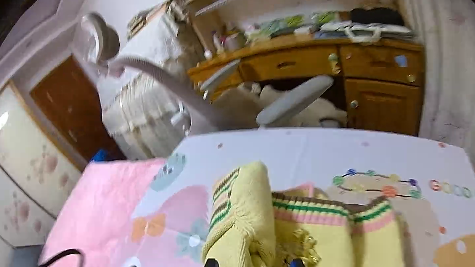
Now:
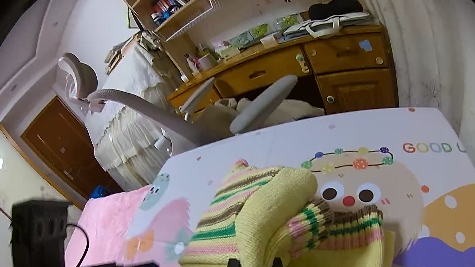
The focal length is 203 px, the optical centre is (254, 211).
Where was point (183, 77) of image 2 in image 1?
[206, 54]
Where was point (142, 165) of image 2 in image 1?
[150, 135]
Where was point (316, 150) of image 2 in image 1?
[349, 167]
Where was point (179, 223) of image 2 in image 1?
[196, 214]
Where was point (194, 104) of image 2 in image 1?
[215, 84]
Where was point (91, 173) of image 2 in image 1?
[95, 136]
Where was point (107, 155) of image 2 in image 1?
[115, 121]
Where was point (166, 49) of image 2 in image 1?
[193, 23]
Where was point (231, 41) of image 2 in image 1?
[262, 26]
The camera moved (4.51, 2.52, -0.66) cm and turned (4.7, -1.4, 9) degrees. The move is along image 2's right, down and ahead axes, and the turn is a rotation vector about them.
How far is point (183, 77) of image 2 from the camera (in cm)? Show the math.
In image 1: (206, 54)
Lens distortion: too large to triangulate
Depth ≈ 102.9 cm
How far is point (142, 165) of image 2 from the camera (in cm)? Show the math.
In image 1: (150, 135)
Lens distortion: too large to triangulate
Depth ≈ 152.8 cm
